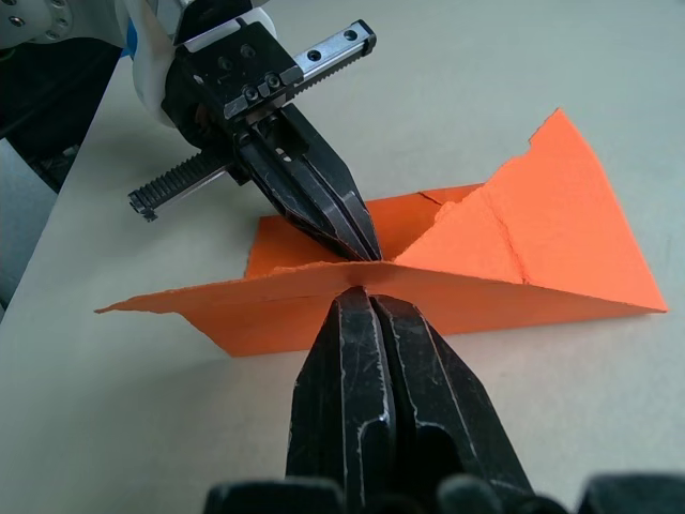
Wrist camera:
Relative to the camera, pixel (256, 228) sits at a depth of 193 mm.
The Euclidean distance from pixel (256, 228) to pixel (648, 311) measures 154 mm.
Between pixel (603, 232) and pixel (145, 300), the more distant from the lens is pixel (603, 232).
